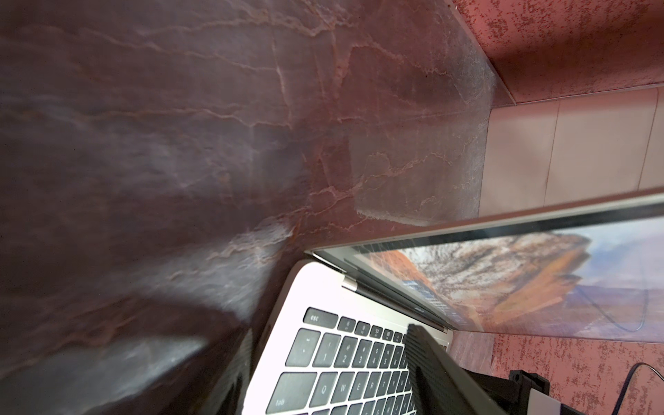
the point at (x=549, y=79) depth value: 46.3 cm
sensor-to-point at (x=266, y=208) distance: 9.9 cm
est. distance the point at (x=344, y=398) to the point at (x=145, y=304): 12.4 cm
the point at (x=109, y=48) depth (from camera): 6.1 cm
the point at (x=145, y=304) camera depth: 7.2 cm
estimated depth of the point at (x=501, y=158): 35.1 cm
